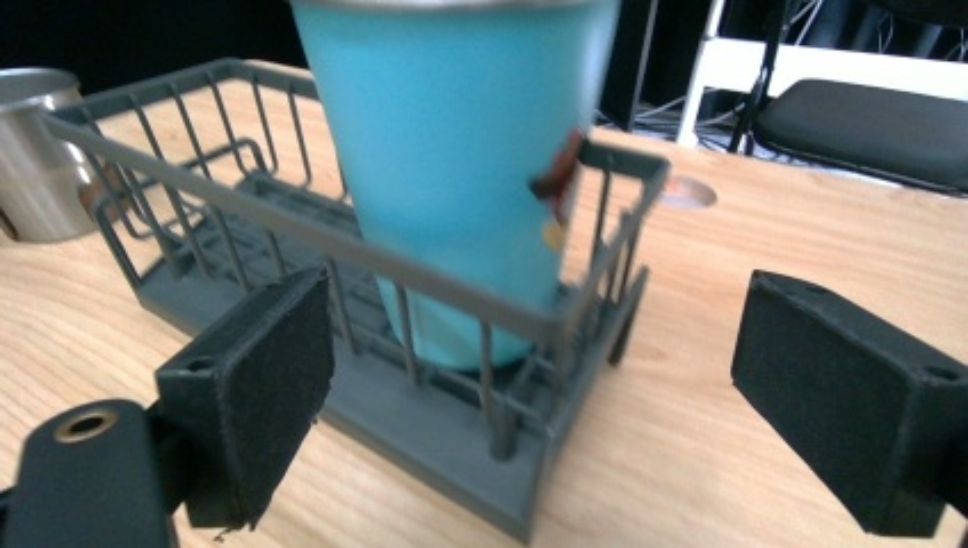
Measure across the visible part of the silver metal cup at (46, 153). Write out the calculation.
Actual size ≈ 10.8 cm
Edges: (46, 69), (46, 240)
Size in the image = 240 - 69 = 171 px
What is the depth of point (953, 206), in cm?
33.7
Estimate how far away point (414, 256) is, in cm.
14.1
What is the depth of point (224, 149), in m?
0.270
